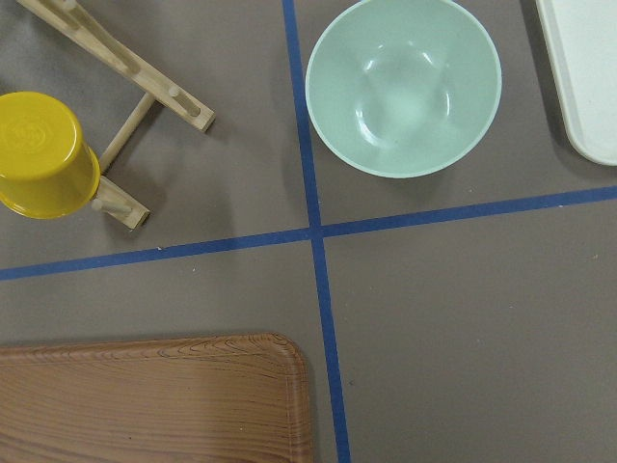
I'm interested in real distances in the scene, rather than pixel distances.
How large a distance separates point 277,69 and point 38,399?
13.67 inches

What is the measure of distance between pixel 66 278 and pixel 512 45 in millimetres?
426

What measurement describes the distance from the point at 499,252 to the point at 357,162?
136mm

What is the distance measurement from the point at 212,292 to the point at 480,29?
0.284 metres

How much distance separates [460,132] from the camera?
32.3 centimetres

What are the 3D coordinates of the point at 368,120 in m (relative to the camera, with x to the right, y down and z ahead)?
(0.048, -0.090, 0.356)

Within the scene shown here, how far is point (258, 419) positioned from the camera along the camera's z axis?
0.352m

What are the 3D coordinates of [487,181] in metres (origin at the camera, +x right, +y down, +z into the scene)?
(0.141, -0.041, 0.353)

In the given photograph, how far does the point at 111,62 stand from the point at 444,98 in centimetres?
26.6

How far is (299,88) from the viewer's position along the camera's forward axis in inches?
14.97

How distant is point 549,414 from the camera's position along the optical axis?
33.6 cm

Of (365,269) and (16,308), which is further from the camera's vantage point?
(16,308)

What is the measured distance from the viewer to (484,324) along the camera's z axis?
348mm

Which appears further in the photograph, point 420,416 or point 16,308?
point 16,308

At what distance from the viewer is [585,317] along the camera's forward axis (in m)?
0.338

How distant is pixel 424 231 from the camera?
358 mm

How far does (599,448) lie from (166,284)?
1.188 ft

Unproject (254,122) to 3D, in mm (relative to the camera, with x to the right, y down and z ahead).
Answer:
(-47, -96, 384)

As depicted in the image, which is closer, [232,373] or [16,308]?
[232,373]

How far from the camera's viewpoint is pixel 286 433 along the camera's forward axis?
348 mm

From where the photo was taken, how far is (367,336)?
0.359 meters
